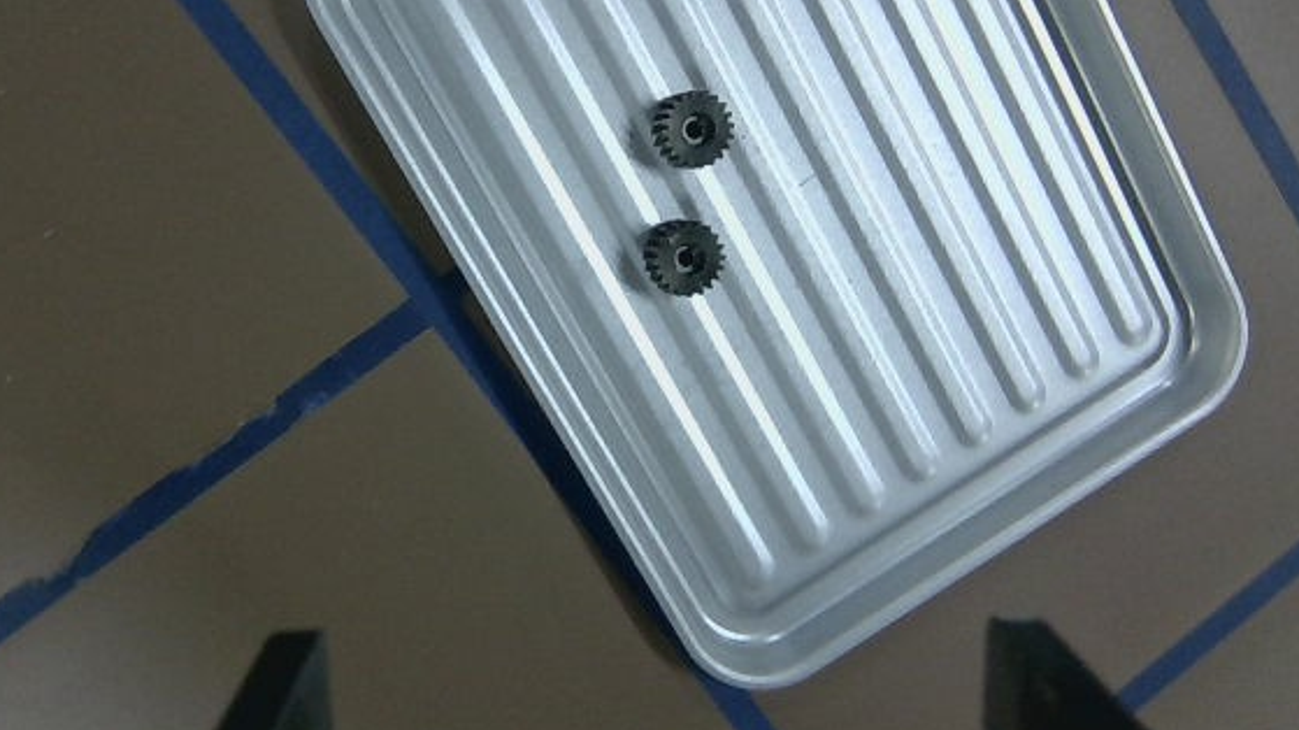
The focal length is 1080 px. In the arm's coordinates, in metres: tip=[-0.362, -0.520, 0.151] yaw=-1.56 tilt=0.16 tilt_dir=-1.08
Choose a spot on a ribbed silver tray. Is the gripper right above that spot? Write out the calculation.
Ribbed silver tray: at (981, 49)
Where the gripper would land: (537, 439)
Offset right in the picture ≈ 0.134 m
Offset up in the picture ≈ 0.110 m
Picture right, in the arm's axes = (cos(yaw), sin(yaw)) = (cos(-1.56), sin(-1.56)) = (0.011, -1.000)
Picture up, in the arm's axes = (-sin(yaw), cos(yaw)) = (1.000, 0.011)
Move = offset right × picture right + offset up × picture up = 0.134 × (0.011, -1.000) + 0.110 × (1.000, 0.011) = (0.111, -0.133) m
Goal = tip + move = (-0.362, -0.520) + (0.111, -0.133) = (-0.251, -0.653) m
Length of the move = √(0.111² + (-0.133)²) = 0.173 m
Lined up (within 0.02 m)? 0.173 ≥ 0.02, so no
